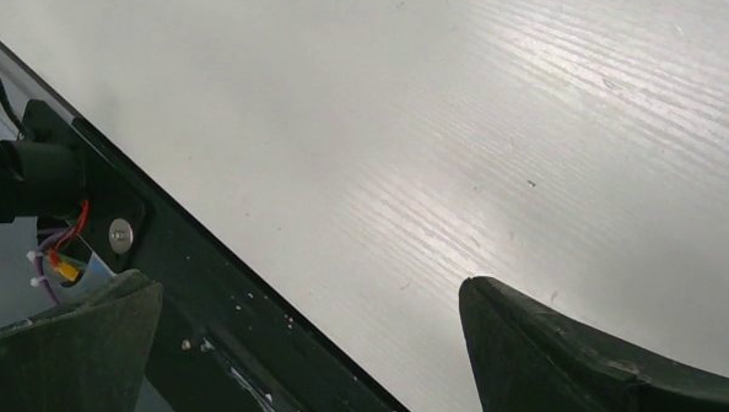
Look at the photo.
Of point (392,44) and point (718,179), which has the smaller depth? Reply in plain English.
Point (718,179), I think.

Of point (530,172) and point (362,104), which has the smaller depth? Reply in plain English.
Point (530,172), I think.

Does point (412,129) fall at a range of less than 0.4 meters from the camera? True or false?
True

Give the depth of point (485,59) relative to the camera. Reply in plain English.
That's 0.283 meters.

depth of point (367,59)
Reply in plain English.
0.316 meters from the camera.

